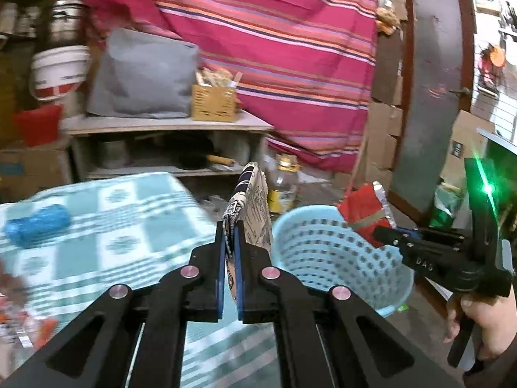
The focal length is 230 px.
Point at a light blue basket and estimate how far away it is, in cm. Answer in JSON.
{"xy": [316, 246], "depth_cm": 43.1}
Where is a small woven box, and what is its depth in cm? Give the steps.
Pixel: (214, 103)
Edge pixels: (192, 102), (236, 104)
Size in pixels = sqrt((236 - 192)^2 + (104 - 102)^2) = 44 px
Real size ≈ 16.1 cm
Distance = focal length * real size / size in pixels = 230 * 16.1 / 44 = 84.2 cm
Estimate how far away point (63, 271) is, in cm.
23.8
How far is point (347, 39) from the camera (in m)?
1.119
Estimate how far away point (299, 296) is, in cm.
6.3
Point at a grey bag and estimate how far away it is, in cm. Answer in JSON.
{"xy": [144, 76], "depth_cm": 75.7}
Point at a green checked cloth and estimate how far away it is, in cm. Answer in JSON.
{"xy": [134, 229], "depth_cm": 34.7}
